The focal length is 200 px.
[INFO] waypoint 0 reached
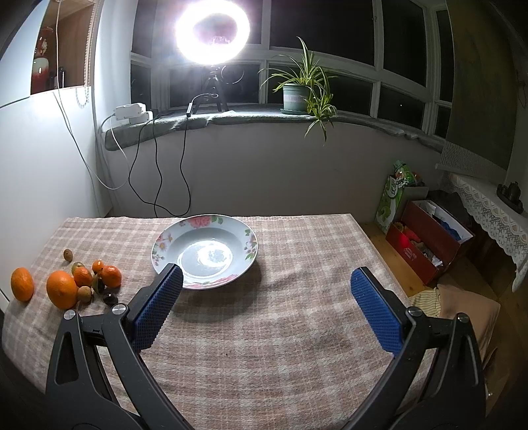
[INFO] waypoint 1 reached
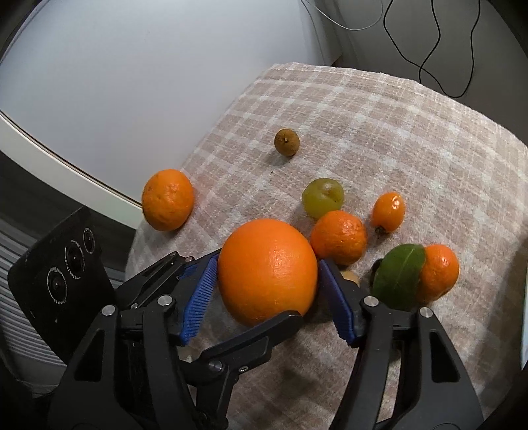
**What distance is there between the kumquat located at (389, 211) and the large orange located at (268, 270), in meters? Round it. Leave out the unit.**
0.09

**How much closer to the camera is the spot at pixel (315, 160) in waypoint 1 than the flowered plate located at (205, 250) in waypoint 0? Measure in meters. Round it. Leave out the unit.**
0.16

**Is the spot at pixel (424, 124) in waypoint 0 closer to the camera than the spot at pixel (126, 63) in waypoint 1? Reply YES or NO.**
NO

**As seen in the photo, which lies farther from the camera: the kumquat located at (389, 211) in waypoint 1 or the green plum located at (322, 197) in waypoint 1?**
green plum

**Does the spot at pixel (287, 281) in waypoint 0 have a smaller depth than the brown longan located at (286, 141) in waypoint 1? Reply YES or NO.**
NO

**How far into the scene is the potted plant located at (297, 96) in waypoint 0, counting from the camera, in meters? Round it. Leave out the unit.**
0.63

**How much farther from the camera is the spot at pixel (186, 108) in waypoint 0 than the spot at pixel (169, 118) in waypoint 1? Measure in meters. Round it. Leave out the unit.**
0.97

